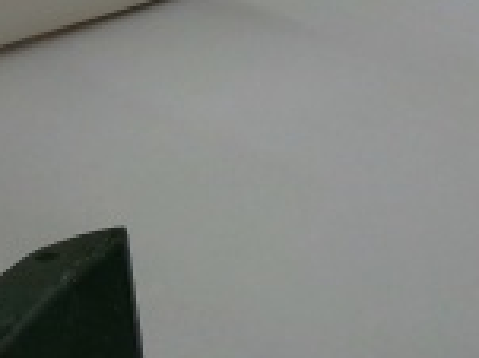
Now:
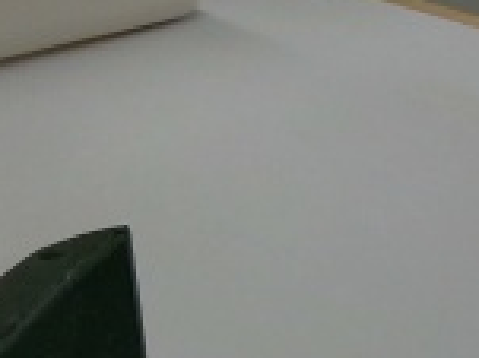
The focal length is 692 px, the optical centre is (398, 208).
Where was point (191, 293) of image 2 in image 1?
[203, 319]
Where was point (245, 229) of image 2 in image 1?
[258, 239]
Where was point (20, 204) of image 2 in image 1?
[13, 219]
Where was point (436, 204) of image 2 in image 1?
[463, 200]
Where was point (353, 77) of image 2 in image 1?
[366, 54]
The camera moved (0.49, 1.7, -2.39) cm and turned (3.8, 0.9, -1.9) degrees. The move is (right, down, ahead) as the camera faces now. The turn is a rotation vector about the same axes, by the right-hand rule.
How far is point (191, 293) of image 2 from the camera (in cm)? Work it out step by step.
In image 1: (203, 319)
Lens distortion: small
Corrected for the turn = (203, 319) rotated by (-3.8, -0.9, 1.9) degrees = (184, 360)
Shift in y = 360 - 293 = 67 px
Pixels from centre = 360 - 208 = 152 px
Depth = (focal length * move down - pixels from centre * move ahead) / shift = (692 * 1.7 - 152 * (-2.39)) / 67 = (1176.4 - (-363.28)) / 67 = 1539.68 / 67 = 23.0 cm
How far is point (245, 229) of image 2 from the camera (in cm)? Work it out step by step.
In image 1: (258, 239)
Lens distortion: small
Corrected for the turn = (258, 239) rotated by (-3.8, -0.9, 1.9) degrees = (244, 280)
Shift in y = 280 - 229 = 51 px
Pixels from centre = 280 - 208 = 72 px
Depth = (focal length * move down - pixels from centre * move ahead) / shift = (692 * 1.7 - 72 * (-2.39)) / 51 = (1176.4 - (-172.08)) / 51 = 1348.48 / 51 = 26.4 cm
